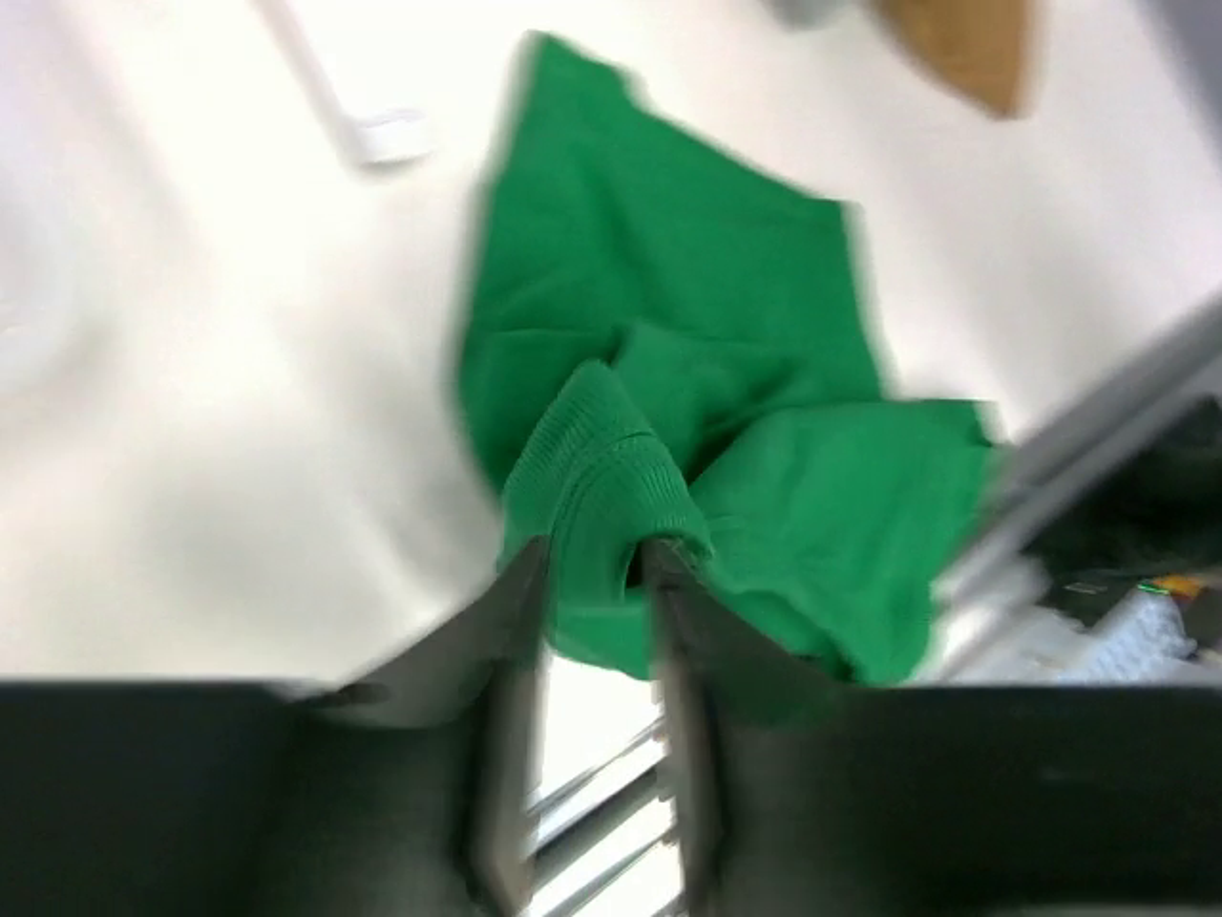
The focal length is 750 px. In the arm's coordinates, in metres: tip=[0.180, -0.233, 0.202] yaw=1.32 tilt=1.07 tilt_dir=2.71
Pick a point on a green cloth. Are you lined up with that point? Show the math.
Green cloth: pixel (669, 373)
Spot straight below the gripper: (574, 566)
Gap right in the picture ~ 0.079 m
Gap up in the picture ~ 0.093 m
Picture right, in the arm's axes = (cos(yaw), sin(yaw)) = (cos(1.32), sin(1.32)) = (0.248, 0.969)
Picture up, in the arm's axes = (-sin(yaw), cos(yaw)) = (-0.969, 0.248)
Move = gap right * picture right + gap up * picture up = 0.079 * (0.248, 0.969) + 0.093 * (-0.969, 0.248) = (-0.071, 0.100) m
Target = tip + move = (0.180, -0.233) + (-0.071, 0.100) = (0.109, -0.133) m
Length of the move = sqrt((-0.071)**2 + 0.100**2) = 0.123 m
Lined up (within 0.02 m)? 0.123 >= 0.02, so no
